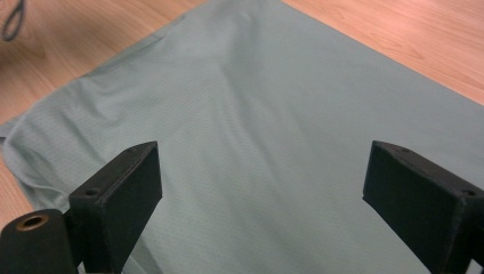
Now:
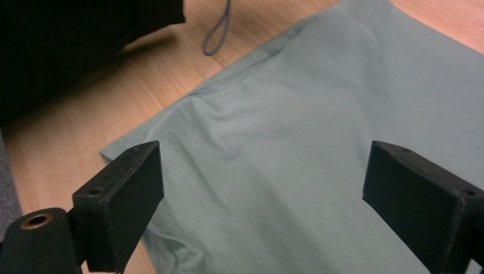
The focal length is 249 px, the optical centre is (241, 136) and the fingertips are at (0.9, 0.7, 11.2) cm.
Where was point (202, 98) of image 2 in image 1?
[90, 79]
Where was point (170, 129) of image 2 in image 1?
[53, 103]
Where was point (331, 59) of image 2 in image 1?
[209, 39]
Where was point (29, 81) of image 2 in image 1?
out of view
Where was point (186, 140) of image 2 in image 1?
[70, 112]
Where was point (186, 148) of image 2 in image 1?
[69, 118]
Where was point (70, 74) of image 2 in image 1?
out of view
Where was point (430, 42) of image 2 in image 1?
[296, 21]
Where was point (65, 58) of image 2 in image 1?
out of view
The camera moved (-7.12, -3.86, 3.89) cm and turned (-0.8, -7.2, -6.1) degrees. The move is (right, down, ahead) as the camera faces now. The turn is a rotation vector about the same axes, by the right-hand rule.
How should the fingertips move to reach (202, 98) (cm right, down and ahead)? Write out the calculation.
In image 1: (90, 79)
Lens distortion: small
With the camera's turn undone = (90, 79) rotated by (0.8, 7.2, 6.1) degrees = (136, 66)
Parallax in x = 136 − 202 = -66 px
Pixels from centre = 136 − 241 = -105 px
Depth = (focal length × move right − pixels from centre × move ahead) ÷ parallax = (249 × (-7.12) − (-105) × 3.89) ÷ (-66) = (-1772.88 − (-408.45)) ÷ (-66) = -1364.43 ÷ (-66) = 20.7 cm
Right of the camera = (x − centre x) × depth ÷ focal length = (202 − 241) × 20.7 ÷ 249 = -3.2 cm
Down from the camera = (y − centre y) × depth ÷ focal length = (98 − 136) × 20.7 ÷ 249 = -3.2 cm
Offset = (right, down, depth) − fingertips = (-3.2, -3.2, 20.7) − (0.9, 0.7, 11.2) = (-4.1, -3.9, 9.5) cm
Between the fingers? no
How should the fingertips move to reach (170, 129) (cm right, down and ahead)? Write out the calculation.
In image 1: (53, 103)
Lens distortion: small
With the camera's turn undone = (53, 103) rotated by (0.8, 7.2, 6.1) degrees = (102, 86)
Parallax in x = 102 − 170 = -68 px
Pixels from centre = 102 − 241 = -139 px
Depth = (focal length × move right − pixels from centre × move ahead) ÷ parallax = (249 × (-7.12) − (-139) × 3.89) ÷ (-68) = (-1772.88 − (-540.71)) ÷ (-68) = -1232.17 ÷ (-68) = 18.1 cm
Right of the camera = (x − centre x) × depth ÷ focal length = (170 − 241) × 18.1 ÷ 249 = -5.2 cm
Down from the camera = (y − centre y) × depth ÷ focal length = (129 − 136) × 18.1 ÷ 249 = -0.5 cm
Offset = (right, down, depth) − fingertips = (-5.2, -0.5, 18.1) − (0.9, 0.7, 11.2) = (-6.1, -1.2, 6.9) cm
Between the fingers? no
